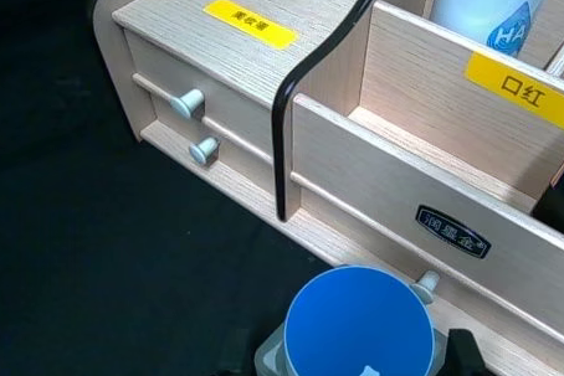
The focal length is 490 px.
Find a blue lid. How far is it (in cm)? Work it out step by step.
Location: (358, 326)
Opposite edges: (285, 339), (432, 339)
Size in pixels = 432 − 285 = 147 px
Physical size ≈ 5.6 cm
Depth = focal length × physical size ÷ size in pixels = 490 × 5.6 ÷ 147 = 18.7 cm
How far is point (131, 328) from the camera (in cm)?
22.6
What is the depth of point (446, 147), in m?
0.238
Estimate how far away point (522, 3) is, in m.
0.190
